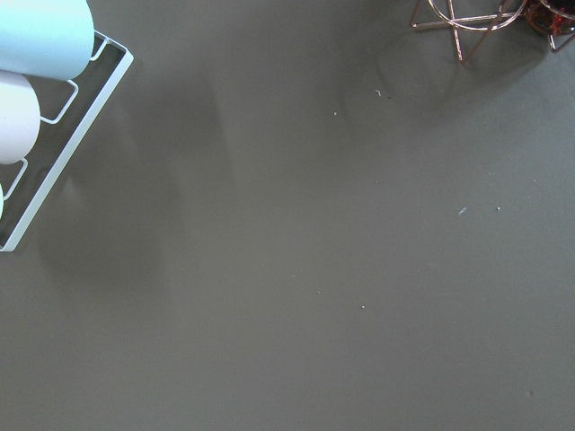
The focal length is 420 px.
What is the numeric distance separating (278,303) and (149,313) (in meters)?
0.120

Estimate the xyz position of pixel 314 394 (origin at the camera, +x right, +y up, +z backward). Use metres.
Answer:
(0.024, -0.157, -0.371)

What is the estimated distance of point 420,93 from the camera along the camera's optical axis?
399 millimetres

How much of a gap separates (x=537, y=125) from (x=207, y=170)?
0.314 metres

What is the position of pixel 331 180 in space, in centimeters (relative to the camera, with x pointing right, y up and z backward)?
(4.1, 3.6, -39.4)

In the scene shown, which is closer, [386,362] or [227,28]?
[386,362]

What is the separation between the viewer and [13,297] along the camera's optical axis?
39.5 centimetres

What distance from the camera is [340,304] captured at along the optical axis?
1.245 ft

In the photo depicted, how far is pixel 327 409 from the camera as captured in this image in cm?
36.9

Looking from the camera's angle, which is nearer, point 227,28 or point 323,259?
point 323,259

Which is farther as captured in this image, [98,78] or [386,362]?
[98,78]

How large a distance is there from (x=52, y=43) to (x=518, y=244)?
416 mm

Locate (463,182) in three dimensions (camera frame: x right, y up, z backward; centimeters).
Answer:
(16.2, 3.3, -38.7)

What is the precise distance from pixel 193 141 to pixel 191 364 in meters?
0.209

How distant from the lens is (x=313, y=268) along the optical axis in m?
0.385

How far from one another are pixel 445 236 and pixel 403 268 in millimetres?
48

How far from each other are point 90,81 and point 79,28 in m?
0.112

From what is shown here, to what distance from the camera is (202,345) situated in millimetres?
381

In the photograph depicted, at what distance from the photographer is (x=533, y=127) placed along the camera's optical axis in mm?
391

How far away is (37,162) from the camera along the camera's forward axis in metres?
0.408

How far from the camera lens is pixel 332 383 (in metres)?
0.372
